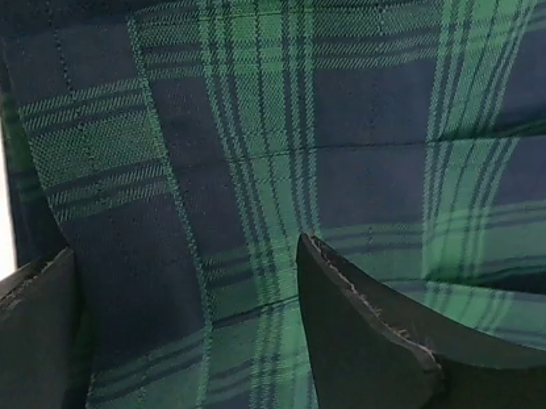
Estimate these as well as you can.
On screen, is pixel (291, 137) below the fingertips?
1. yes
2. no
2.
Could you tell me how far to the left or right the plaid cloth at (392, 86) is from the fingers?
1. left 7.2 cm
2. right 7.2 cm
2.
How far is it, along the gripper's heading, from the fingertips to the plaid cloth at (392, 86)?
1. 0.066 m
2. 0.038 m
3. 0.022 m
1.
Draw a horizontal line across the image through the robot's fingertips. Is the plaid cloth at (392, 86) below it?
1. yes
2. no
2.
